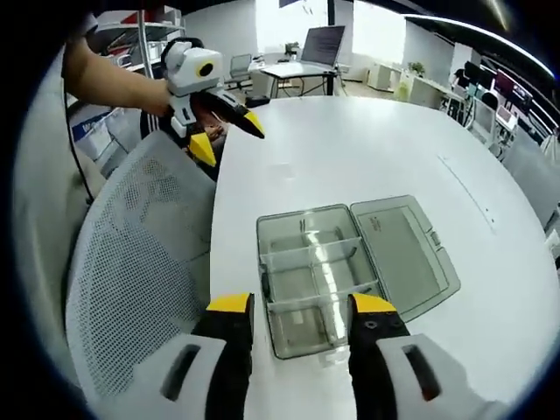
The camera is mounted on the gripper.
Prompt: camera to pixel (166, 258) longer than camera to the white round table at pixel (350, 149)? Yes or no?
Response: No.

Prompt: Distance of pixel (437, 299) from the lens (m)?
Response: 0.153 m.

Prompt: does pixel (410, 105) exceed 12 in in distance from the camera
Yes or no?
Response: Yes.

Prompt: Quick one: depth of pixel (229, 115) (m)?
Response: 0.235 m.

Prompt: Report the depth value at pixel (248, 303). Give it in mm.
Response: 87 mm.

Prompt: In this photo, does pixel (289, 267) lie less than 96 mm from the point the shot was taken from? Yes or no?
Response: No.

